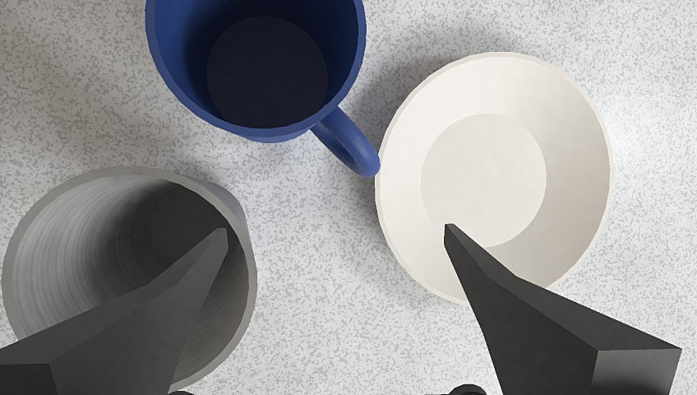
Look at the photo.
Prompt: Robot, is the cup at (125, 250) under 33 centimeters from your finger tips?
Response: Yep.

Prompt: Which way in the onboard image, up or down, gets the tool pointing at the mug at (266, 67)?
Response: Up.

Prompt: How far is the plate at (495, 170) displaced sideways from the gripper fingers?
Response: 10.2 centimeters right.

